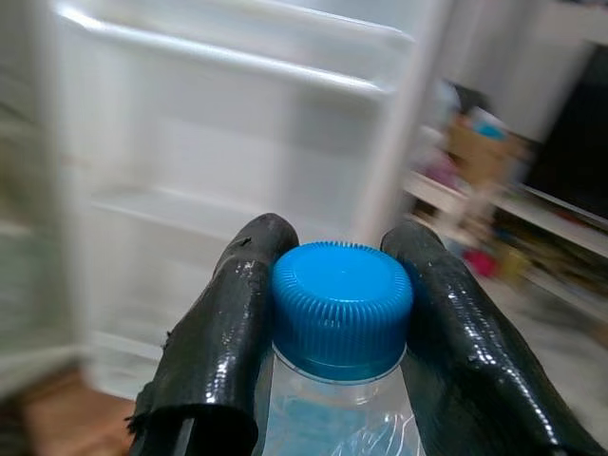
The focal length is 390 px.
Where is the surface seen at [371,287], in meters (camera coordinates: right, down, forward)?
(0.013, 0.012, 0.072)

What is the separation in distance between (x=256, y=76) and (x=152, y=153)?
0.610 ft

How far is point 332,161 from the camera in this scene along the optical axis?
473 mm

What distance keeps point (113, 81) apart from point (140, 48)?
0.07m

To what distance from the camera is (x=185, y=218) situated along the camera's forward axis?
490 mm

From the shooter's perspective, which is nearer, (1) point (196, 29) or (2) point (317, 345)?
(2) point (317, 345)

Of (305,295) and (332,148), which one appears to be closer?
(305,295)

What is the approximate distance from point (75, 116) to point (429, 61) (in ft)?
1.30

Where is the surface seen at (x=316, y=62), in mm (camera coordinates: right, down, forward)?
(14, -158, 380)

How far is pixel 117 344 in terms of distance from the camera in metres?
0.61

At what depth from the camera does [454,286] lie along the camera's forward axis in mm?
67

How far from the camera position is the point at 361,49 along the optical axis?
0.36 m

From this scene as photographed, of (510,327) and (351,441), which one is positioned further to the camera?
(351,441)

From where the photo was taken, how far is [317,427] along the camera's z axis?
0.09 m

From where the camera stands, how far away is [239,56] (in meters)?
0.40

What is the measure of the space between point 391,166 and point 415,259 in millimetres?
356

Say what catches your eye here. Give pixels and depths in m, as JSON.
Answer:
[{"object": "ribbed blue cap", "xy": [342, 309], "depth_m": 0.067}]

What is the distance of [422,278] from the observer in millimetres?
73
